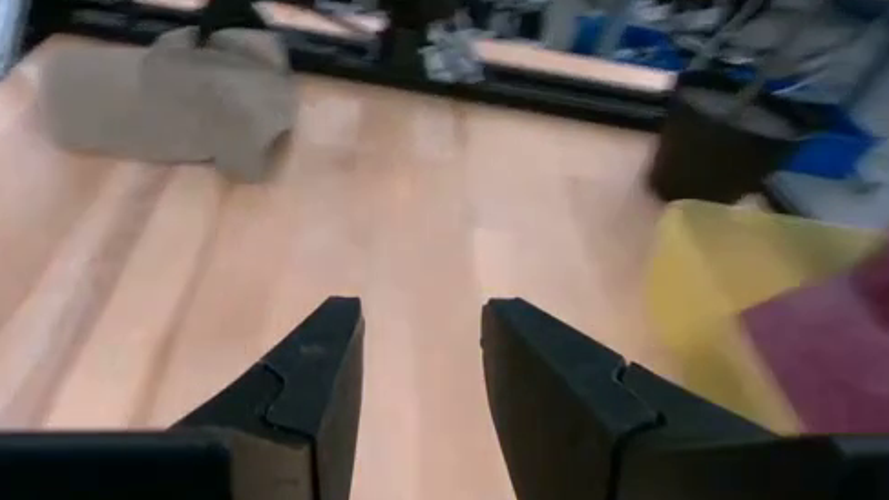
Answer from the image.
Distance from the fingertips to the maroon cloth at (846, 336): 32 cm.
